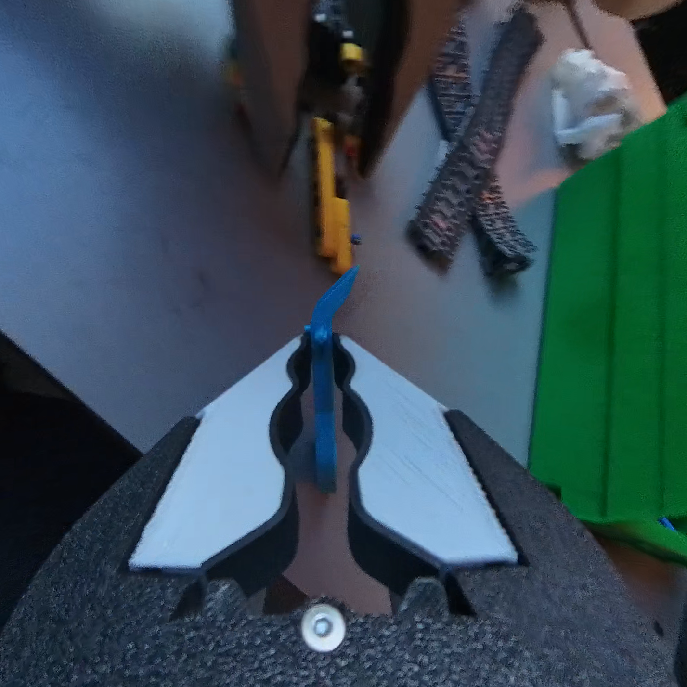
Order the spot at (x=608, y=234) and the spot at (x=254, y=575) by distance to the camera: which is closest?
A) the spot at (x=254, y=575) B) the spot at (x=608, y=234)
A)
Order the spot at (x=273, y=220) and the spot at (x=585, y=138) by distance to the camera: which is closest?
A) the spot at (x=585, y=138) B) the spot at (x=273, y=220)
B)
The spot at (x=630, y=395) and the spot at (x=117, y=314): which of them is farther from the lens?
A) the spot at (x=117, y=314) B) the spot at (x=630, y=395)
B)
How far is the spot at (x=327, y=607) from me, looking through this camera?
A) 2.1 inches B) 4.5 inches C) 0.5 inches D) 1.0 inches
A)
